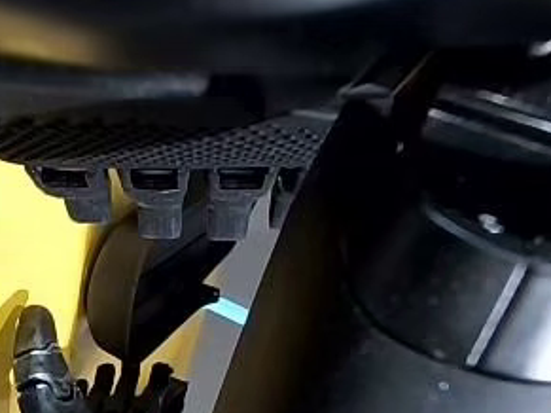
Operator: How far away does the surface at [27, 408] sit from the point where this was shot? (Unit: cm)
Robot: 31.7
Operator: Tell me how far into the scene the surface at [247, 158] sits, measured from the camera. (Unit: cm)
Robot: 10.5
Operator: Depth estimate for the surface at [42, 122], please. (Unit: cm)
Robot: 8.2
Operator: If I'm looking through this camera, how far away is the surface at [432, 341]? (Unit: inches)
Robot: 2.6
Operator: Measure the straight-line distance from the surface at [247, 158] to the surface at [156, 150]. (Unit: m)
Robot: 0.018
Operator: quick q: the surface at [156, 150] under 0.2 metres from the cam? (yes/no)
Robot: yes
